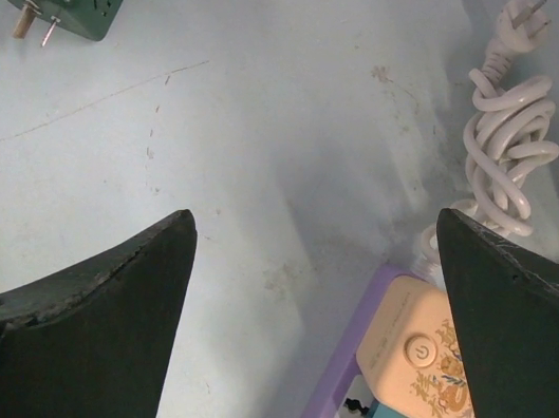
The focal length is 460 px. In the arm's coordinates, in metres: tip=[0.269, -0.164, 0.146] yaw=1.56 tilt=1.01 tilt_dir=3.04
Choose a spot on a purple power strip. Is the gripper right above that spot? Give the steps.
Purple power strip: pixel (340, 373)
Spot straight below the gripper: (287, 220)
Offset right in the image: about 0.031 m
Offset up in the image: about -0.089 m
Image right, in the arm's axes = (cos(yaw), sin(yaw)) = (cos(1.56), sin(1.56)) = (0.011, 1.000)
Image up, in the arm's axes = (-sin(yaw), cos(yaw)) = (-1.000, 0.011)
Move = offset right * image right + offset up * image up = 0.031 * (0.011, 1.000) + (-0.089) * (-1.000, 0.011) = (0.089, 0.030) m
Goal = tip + move = (0.269, -0.164) + (0.089, 0.030) = (0.358, -0.134) m
Distance to move = sqrt(0.089^2 + 0.030^2) = 0.094 m
Lined up (within 0.02 m)? 0.094 >= 0.02, so no
